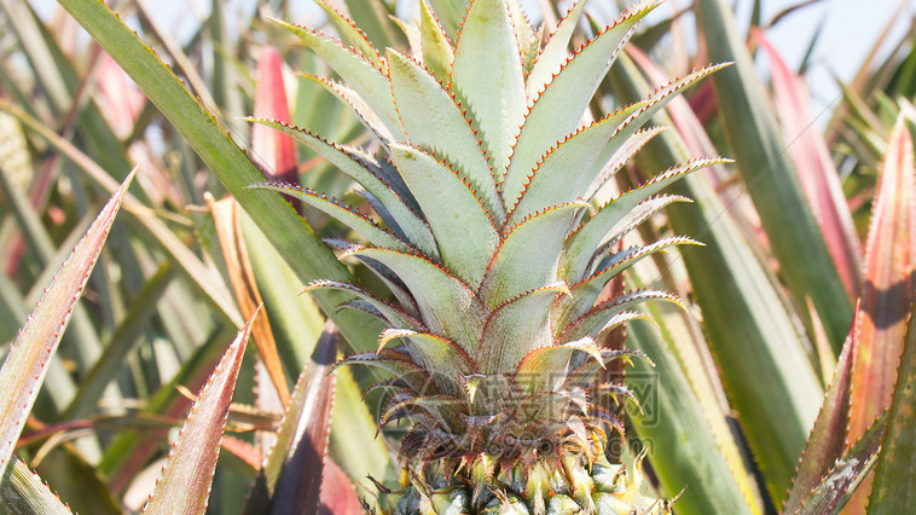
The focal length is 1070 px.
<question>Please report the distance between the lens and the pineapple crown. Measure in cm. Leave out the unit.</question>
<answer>37.3</answer>
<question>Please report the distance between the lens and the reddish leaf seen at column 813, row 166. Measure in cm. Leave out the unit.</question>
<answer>70.2</answer>
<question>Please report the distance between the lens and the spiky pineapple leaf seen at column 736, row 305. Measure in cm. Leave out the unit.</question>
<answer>57.3</answer>
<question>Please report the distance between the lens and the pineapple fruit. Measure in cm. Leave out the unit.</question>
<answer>37.0</answer>
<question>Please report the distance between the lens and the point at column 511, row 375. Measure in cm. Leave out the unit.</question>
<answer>37.4</answer>
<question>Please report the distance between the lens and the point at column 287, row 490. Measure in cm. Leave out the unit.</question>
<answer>45.5</answer>
